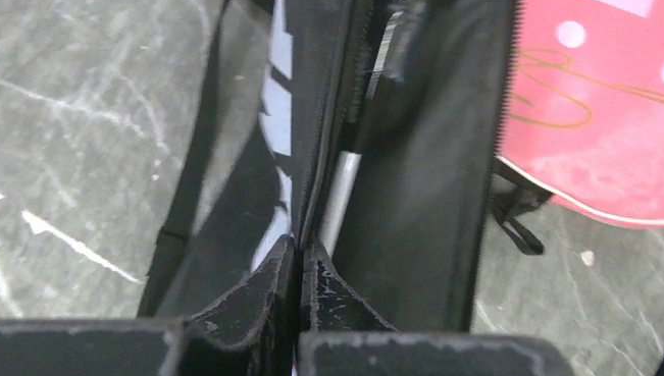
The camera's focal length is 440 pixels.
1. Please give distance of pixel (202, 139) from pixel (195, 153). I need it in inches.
0.4 inches.
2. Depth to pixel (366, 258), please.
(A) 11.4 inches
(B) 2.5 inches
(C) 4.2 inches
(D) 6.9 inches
D
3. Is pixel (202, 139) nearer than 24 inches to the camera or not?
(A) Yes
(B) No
A
